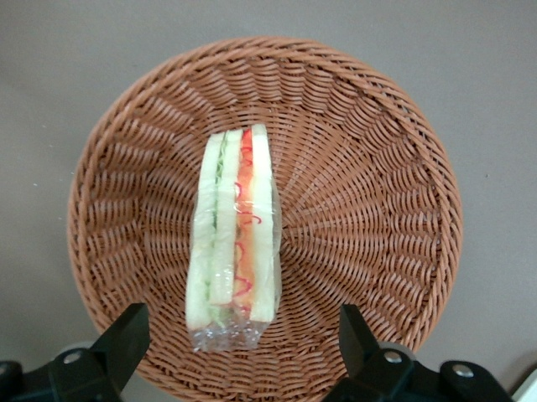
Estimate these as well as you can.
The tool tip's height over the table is 13.6 cm.
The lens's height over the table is 28.9 cm.
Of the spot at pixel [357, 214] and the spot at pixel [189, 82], the spot at pixel [357, 214] is lower.
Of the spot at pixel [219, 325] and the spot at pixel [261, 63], the spot at pixel [219, 325] is higher.
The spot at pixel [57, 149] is 0.0 cm above the table.
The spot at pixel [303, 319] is 1.6 cm above the table.
